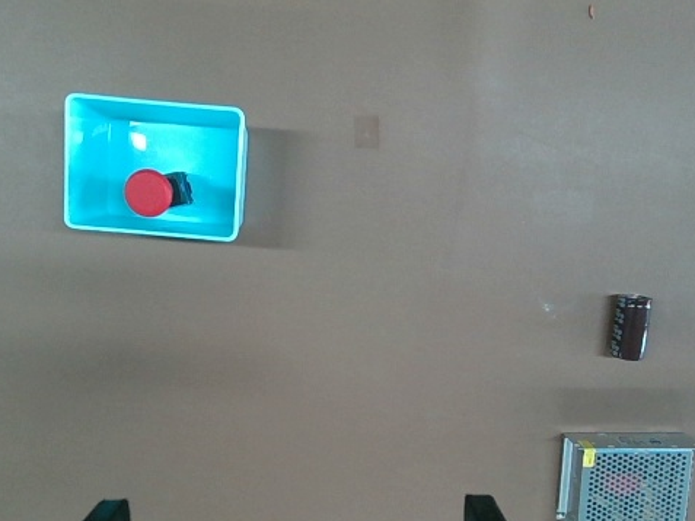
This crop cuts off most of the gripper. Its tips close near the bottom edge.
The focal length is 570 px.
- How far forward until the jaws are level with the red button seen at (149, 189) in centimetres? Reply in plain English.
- The red button seen at (149, 189) is 30.6 cm ahead.
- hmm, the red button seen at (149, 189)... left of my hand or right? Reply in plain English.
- Left.
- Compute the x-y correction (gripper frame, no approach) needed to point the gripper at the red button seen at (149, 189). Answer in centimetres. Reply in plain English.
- In the gripper's frame, pointing the fingers straight at the red button seen at (149, 189) calls for a shift of 14.3 cm to the left and 12.3 cm up.
